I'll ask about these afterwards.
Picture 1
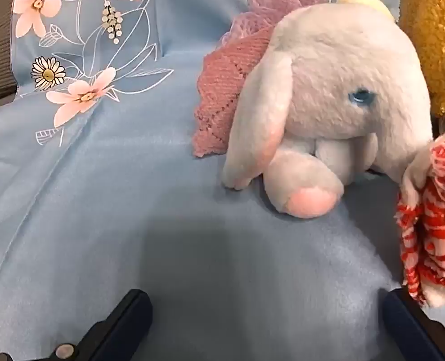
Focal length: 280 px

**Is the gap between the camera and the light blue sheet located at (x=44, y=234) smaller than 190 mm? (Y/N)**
Y.

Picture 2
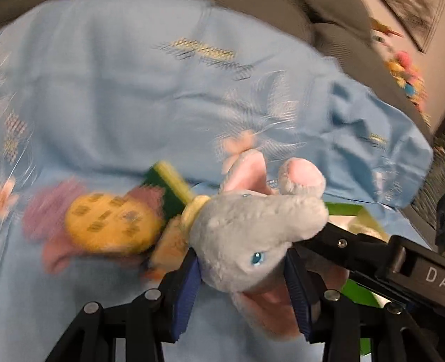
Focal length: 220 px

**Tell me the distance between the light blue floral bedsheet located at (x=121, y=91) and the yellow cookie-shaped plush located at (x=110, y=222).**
Roughly 212 mm.

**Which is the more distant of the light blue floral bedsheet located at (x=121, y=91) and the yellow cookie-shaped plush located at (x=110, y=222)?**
I'd go with the light blue floral bedsheet.

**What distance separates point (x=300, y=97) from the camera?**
Around 391 mm.

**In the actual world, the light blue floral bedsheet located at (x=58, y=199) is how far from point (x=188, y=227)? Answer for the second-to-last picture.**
Roughly 94 mm in a straight line.

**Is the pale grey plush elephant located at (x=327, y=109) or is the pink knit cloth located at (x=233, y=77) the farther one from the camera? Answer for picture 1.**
The pink knit cloth is farther.

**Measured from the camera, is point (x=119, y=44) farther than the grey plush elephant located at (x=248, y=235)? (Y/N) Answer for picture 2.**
Y.

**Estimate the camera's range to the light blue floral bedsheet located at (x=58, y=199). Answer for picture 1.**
I'd say 155 mm.

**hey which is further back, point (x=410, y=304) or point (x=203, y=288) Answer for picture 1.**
It's point (x=203, y=288).

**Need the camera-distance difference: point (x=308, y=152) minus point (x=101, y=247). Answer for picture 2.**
313 mm, approximately.

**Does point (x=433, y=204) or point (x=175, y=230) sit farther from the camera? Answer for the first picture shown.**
point (x=175, y=230)

